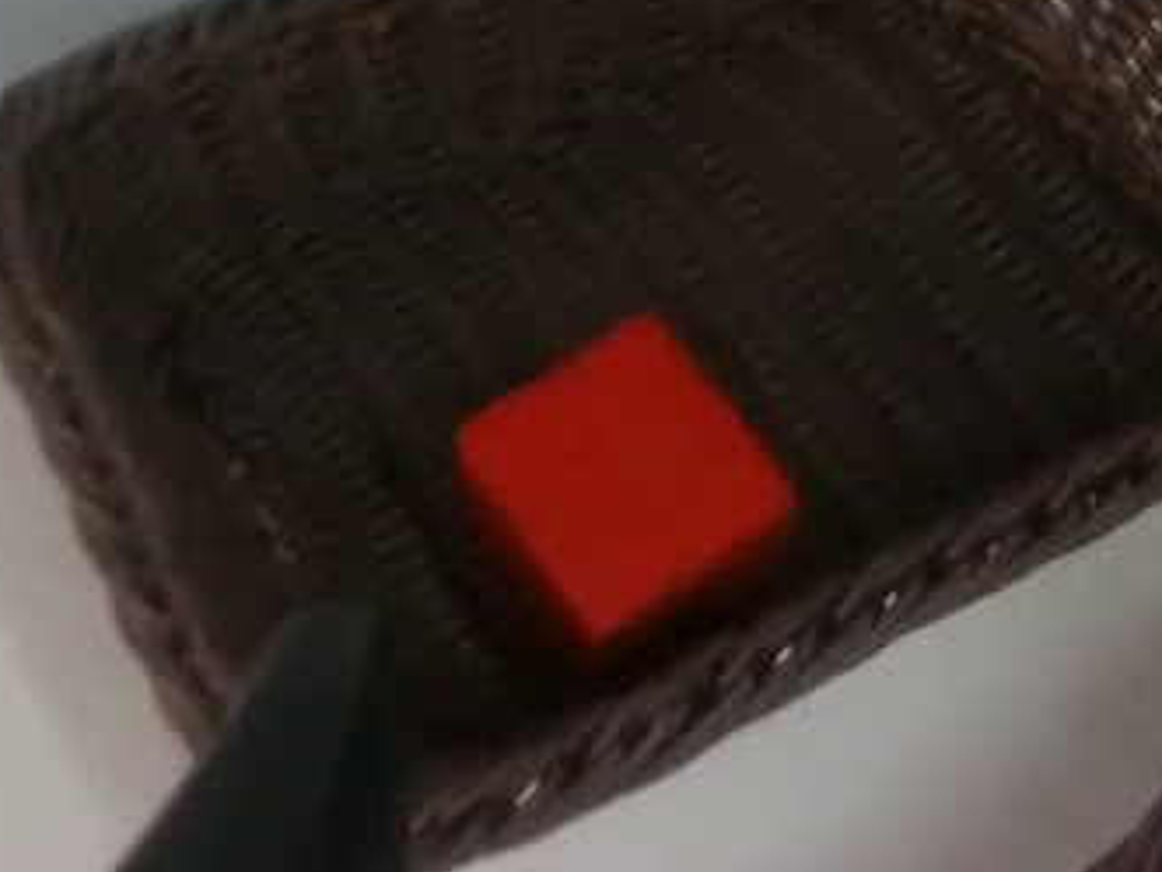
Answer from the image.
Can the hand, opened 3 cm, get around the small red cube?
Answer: no
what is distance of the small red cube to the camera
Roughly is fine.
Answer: 42 cm
